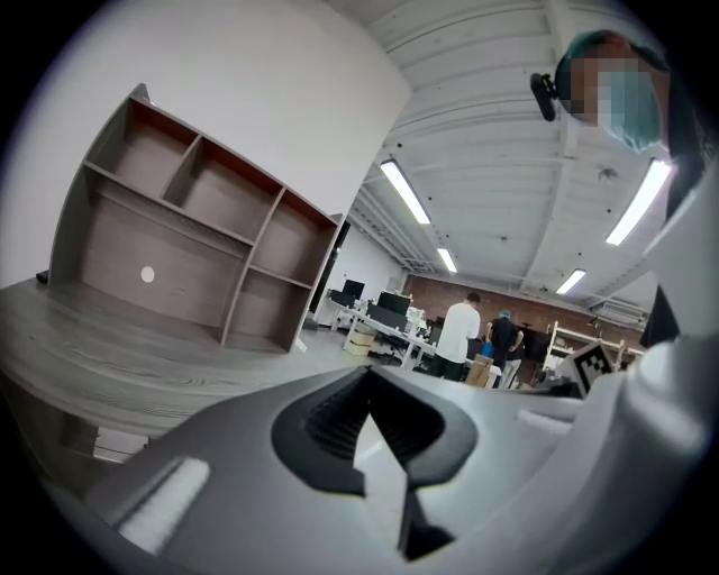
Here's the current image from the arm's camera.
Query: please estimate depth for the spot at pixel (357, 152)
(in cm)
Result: About 77.1 centimeters
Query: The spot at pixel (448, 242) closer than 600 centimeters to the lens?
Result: Yep
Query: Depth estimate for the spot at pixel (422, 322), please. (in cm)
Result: About 263.5 centimeters
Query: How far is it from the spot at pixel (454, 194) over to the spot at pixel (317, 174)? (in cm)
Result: About 228.1 centimeters
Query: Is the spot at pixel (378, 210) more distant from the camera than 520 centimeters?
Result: Nope
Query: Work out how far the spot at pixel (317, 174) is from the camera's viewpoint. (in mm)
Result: About 660 millimeters
